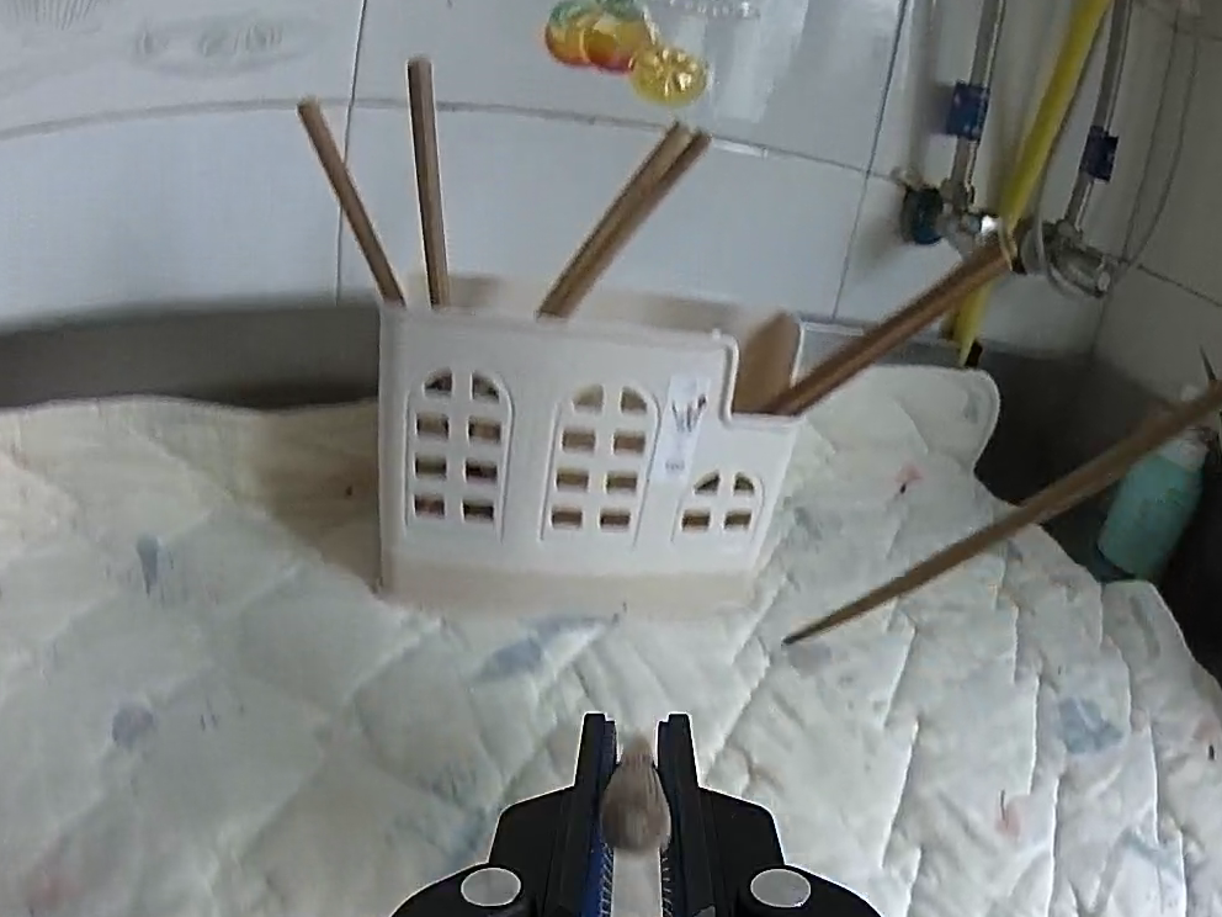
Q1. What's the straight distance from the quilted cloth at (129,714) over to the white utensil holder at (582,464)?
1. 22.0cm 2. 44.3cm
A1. 1. 22.0cm

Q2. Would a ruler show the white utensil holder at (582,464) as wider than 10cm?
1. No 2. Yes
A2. 2. Yes

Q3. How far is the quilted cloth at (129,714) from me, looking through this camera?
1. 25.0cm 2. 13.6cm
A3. 1. 25.0cm

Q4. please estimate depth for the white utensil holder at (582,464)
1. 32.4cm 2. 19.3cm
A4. 1. 32.4cm

